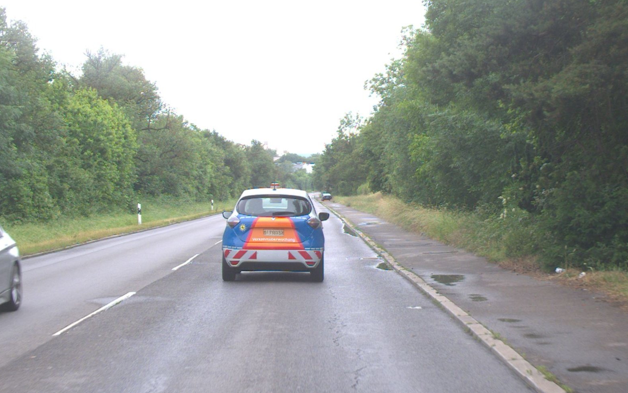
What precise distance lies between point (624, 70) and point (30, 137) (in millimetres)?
36862

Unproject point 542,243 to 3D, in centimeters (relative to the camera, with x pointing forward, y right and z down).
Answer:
(2300, 382, 78)

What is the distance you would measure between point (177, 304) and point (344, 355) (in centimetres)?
604

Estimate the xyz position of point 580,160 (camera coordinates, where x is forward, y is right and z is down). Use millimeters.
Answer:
(23450, 4548, -603)

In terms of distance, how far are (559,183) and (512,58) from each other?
2.67 metres

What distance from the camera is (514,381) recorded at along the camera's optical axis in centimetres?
1092

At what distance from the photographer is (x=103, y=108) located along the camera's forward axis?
7169 centimetres

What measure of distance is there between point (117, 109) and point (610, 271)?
57.4 m

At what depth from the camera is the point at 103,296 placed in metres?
20.1

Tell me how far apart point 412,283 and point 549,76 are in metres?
4.07

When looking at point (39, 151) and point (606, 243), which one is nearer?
point (606, 243)

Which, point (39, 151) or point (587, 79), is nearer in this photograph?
point (587, 79)

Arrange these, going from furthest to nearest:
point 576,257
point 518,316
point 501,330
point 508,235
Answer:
point 508,235, point 576,257, point 518,316, point 501,330

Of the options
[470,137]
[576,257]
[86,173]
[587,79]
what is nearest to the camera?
[587,79]

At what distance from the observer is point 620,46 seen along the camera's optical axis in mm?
20116

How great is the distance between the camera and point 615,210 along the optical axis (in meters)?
20.8

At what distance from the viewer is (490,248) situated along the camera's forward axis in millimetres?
29376

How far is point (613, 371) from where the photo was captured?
11.1 m

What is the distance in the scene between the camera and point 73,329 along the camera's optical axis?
49.1 ft

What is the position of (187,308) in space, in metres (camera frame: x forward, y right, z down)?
(17.67, -1.62, 1.43)

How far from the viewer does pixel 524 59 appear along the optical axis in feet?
72.2

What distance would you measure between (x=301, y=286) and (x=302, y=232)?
858 millimetres
